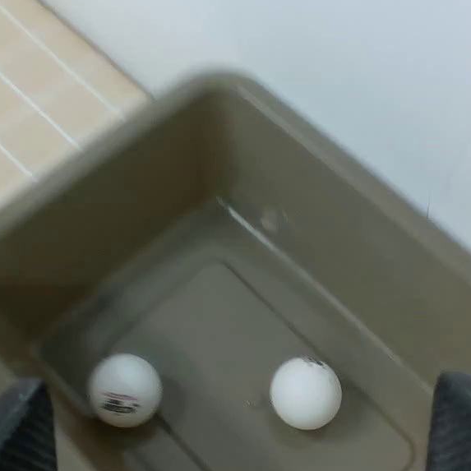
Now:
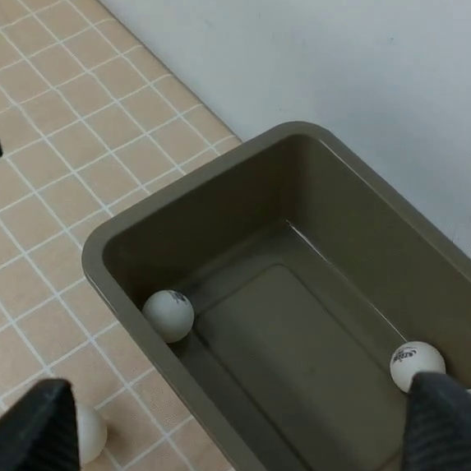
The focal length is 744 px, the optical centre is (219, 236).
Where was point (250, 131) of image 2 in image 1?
[161, 83]
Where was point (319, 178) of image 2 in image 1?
[249, 143]
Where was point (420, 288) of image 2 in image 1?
[395, 278]
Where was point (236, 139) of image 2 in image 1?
[147, 96]
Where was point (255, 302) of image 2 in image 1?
[184, 315]
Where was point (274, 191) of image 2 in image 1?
[195, 165]
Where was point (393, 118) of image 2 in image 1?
[333, 54]
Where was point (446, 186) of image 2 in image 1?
[416, 141]
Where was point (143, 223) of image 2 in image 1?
[4, 239]
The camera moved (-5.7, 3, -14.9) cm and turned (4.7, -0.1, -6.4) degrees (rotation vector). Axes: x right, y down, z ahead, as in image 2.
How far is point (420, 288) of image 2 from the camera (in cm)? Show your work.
Match in image 1: (395, 278)
Lens distortion: small
Corrected for the turn = (395, 278) rotated by (-4.7, 0.1, 6.4) degrees = (389, 359)
Parallax in y = 359 - 288 = 71 px
Pixels from centre = 359 - 236 = 123 px
Depth = (focal length * move down - pixels from centre * move ahead) / parallax = (744 * 3 - 123 * (-14.9)) / 71 = (2232 - (-1832.7)) / 71 = 4064.7 / 71 = 57.2 cm
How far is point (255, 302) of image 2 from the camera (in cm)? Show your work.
Match in image 1: (184, 315)
Lens distortion: small
Corrected for the turn = (184, 315) rotated by (-4.7, 0.1, 6.4) degrees = (173, 373)
Parallax in x = 173 - 255 = -82 px
Pixels from centre = 173 - 219 = -46 px
Depth = (focal length * move right - pixels from centre * move ahead) / parallax = (744 * (-5.7) - (-46) * (-14.9)) / (-82) = (-4240.8 - 685.4) / (-82) = -4926.2 / (-82) = 60.1 cm
